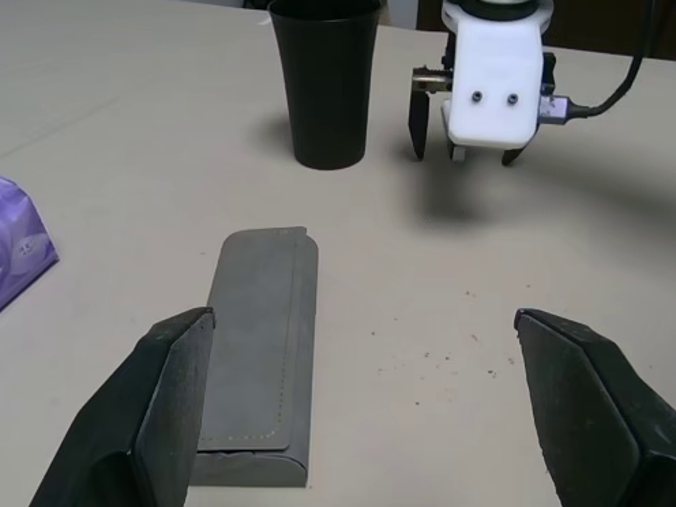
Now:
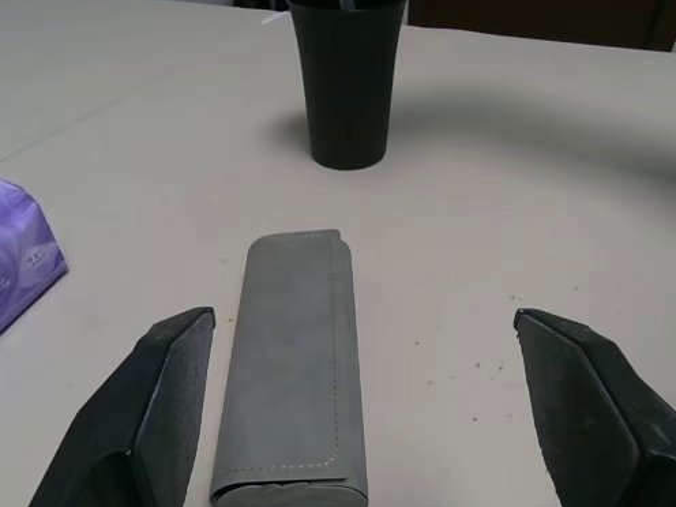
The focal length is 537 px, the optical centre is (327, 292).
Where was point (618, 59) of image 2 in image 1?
[602, 65]
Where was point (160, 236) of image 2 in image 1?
[145, 230]
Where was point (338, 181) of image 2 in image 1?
[317, 181]
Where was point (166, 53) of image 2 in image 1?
[167, 53]
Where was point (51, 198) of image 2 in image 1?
[42, 193]
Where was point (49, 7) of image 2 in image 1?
[58, 5]
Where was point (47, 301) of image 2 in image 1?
[37, 288]
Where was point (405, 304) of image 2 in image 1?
[365, 298]
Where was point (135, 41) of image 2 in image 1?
[138, 41]
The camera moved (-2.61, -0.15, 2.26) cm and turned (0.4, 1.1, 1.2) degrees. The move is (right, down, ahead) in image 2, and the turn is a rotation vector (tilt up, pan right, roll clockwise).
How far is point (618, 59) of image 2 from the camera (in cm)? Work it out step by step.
Same point in image 1: (602, 65)
Lens distortion: small
With the camera's turn undone = (602, 65) rotated by (-0.4, -1.1, -1.2) degrees = (584, 66)
Shift in x = 584 - 618 = -34 px
Pixels from centre = 584 - 327 = 257 px
Depth = (focal length · move right - pixels from centre · move ahead) / shift = (537 · (-2.61) - 257 · 2.26) / (-34) = (-1401.57 - 580.82) / (-34) = -1982.39 / (-34) = 58.3 cm
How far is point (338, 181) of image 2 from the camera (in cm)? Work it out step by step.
Same point in image 1: (317, 181)
Lens distortion: small
With the camera's turn undone = (317, 181) rotated by (-0.4, -1.1, -1.2) degrees = (304, 185)
Shift in x = 304 - 338 = -34 px
Pixels from centre = 304 - 327 = -23 px
Depth = (focal length · move right - pixels from centre · move ahead) / shift = (537 · (-2.61) - (-23) · 2.26) / (-34) = (-1401.57 - (-51.98)) / (-34) = -1349.59 / (-34) = 39.7 cm
